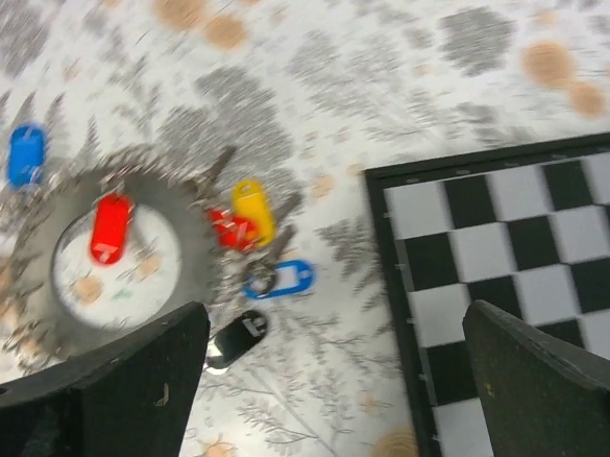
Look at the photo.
Query: how wide would u say the blue key at [28, 136] is
Result: Probably around 0.023 metres.
Query: Estimate the small red key at [114, 206]'s real width, not how big it looks in the image.
Result: Probably around 0.022 metres.
Query: Give an estimate of the overall length of the small red key at [114, 206].
Result: 0.048 metres end to end.
Query: Find the distance between the small red key at [114, 206] and the camera.
Result: Close to 0.304 metres.
Query: What's the distance to the blue key at [28, 136] from the camera position?
Result: Maybe 0.315 metres.
